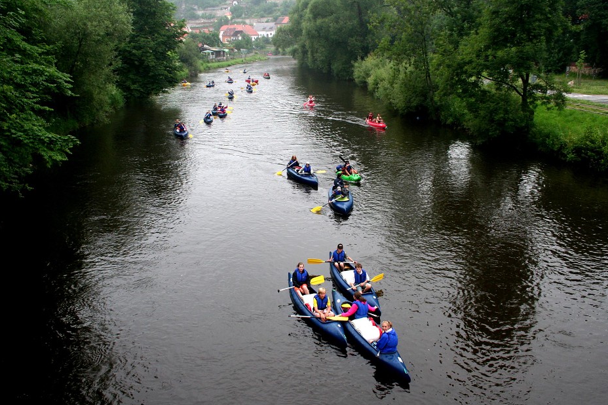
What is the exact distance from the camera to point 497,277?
18.1 m

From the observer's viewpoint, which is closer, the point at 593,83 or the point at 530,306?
the point at 530,306

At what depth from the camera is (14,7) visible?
2306 cm

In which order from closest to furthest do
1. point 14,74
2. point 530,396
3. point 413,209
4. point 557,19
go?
1. point 530,396
2. point 14,74
3. point 413,209
4. point 557,19

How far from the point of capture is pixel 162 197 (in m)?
26.8

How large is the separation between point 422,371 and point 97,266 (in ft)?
45.4

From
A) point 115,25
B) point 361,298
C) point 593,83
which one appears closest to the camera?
point 361,298

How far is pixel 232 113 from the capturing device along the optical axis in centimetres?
4992

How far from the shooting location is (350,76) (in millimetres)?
73229

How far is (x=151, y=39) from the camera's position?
53126 mm

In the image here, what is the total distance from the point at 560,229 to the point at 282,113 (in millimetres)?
33537

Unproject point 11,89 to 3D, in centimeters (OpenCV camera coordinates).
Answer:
(-1236, -476, 1926)

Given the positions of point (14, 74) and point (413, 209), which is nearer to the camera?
point (14, 74)

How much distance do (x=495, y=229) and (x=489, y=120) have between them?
15.0 meters

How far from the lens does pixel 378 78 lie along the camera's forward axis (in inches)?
2193

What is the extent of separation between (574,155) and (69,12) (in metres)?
37.5

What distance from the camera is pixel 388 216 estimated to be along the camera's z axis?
23619 mm

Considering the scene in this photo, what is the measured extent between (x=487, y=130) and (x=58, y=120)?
1335 inches

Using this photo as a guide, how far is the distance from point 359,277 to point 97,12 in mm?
32052

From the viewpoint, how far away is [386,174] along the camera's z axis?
30.0 metres

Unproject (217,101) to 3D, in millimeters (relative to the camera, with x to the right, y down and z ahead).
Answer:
(-10933, -12717, 57151)

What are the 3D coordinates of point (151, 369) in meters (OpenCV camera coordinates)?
(-4.67, 5.12, 13.80)
